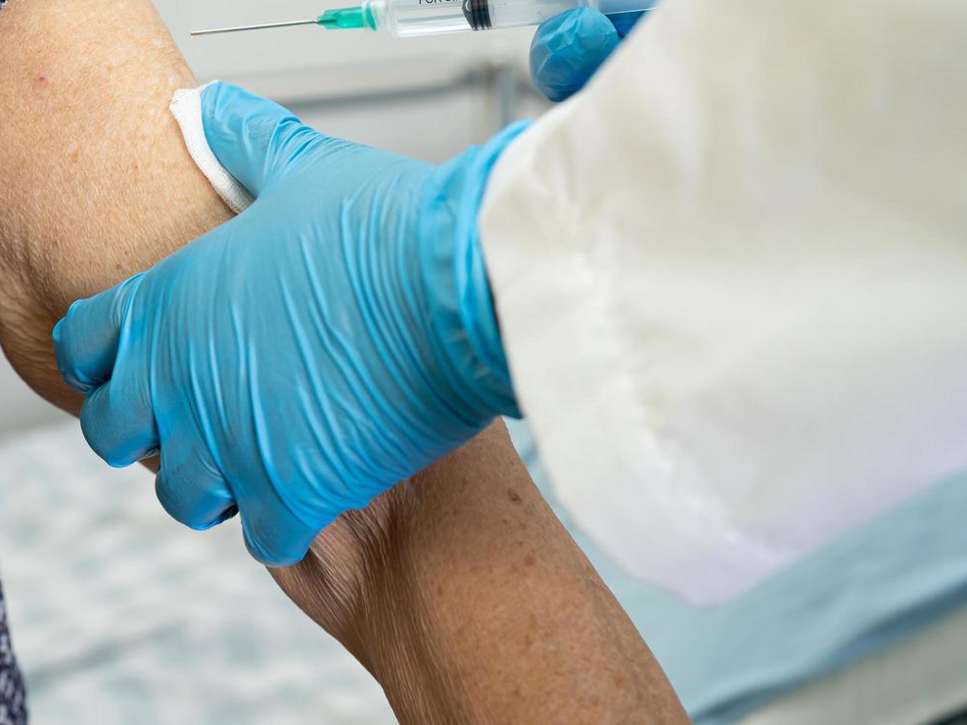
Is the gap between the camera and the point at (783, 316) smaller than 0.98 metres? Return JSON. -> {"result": true}
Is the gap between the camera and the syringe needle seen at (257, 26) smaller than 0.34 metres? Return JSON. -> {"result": false}
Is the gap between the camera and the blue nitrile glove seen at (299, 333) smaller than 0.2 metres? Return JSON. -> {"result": false}
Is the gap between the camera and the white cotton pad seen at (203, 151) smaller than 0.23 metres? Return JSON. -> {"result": false}
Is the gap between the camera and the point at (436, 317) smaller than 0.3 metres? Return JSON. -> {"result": false}
